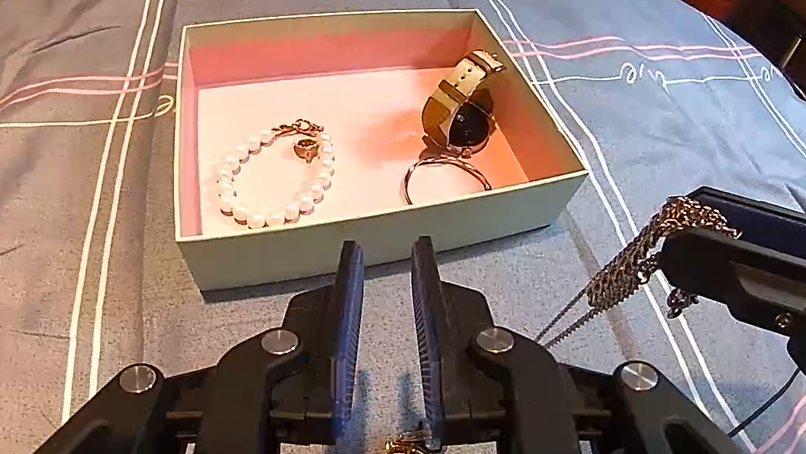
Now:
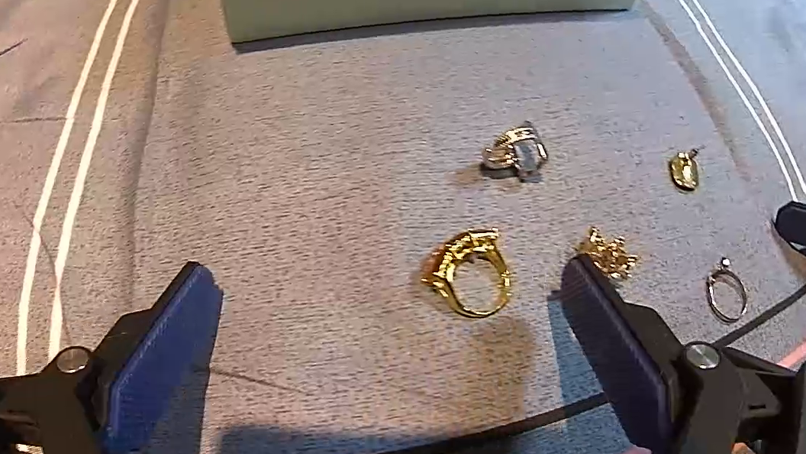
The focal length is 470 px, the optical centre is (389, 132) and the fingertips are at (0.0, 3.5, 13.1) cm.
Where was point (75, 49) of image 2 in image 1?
[66, 265]
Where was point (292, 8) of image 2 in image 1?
[248, 273]
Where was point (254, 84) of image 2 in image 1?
[222, 336]
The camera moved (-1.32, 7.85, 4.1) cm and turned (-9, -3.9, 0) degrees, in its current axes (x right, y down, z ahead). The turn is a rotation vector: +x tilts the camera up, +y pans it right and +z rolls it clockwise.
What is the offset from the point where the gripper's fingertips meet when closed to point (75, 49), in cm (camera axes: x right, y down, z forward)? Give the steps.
Match in image 1: (66, 265)
Lens distortion: too large to triangulate
Depth by eye ≈ 18.3 cm
Right of the camera ≈ -14.8 cm
Down from the camera ≈ -3.9 cm
From the fingertips = (right, down, depth) - fingertips = (-14.8, -3.9, 18.3) - (0.0, 3.5, 13.1) = (-14.8, -7.4, 5.2) cm
Between the fingers? no
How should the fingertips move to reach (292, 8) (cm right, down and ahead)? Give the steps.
Match in image 1: (248, 273)
Lens distortion: too large to triangulate
Depth by eye ≈ 17.1 cm
Right of the camera ≈ -3.6 cm
Down from the camera ≈ -4.7 cm
From the fingertips = (right, down, depth) - fingertips = (-3.6, -4.7, 17.1) - (0.0, 3.5, 13.1) = (-3.6, -8.2, 4.0) cm
Between the fingers? no
